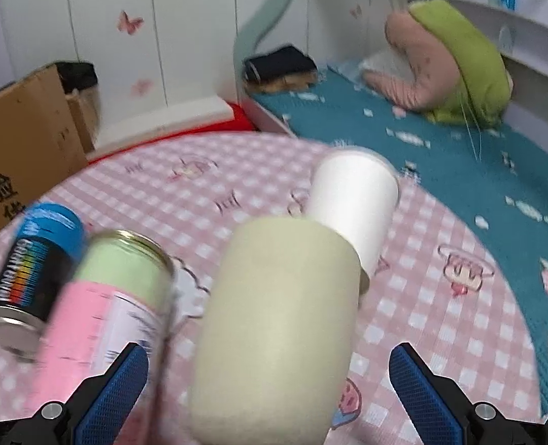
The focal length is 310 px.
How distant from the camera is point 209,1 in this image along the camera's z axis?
48.44 inches

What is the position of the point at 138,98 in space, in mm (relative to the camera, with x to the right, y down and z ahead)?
(-681, -651, 1398)

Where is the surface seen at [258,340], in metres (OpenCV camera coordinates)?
(-0.006, 0.046, 0.115)

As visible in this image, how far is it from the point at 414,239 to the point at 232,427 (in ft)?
0.708

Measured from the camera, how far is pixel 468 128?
1.116 metres

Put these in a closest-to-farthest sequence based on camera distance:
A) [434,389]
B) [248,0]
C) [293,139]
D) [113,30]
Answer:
1. [434,389]
2. [293,139]
3. [113,30]
4. [248,0]

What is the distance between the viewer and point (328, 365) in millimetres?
117

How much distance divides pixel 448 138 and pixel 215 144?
1042 millimetres

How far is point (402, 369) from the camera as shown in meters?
0.094

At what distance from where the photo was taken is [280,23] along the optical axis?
1417 millimetres

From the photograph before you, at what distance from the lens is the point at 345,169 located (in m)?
0.211

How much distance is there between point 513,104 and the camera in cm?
117.3

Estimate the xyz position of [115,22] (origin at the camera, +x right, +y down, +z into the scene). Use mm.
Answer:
(-728, -973, 1110)

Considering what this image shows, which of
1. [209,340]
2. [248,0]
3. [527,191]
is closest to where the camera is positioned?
[209,340]

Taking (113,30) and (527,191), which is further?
(113,30)

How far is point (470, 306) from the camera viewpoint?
0.637 feet

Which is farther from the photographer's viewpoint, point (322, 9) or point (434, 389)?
point (322, 9)

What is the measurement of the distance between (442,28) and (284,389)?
1.530 meters

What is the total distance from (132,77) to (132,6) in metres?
0.379

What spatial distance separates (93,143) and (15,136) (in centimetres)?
53.3

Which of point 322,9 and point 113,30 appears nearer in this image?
point 113,30

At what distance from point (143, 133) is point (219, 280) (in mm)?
1283

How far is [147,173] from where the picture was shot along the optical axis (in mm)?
348
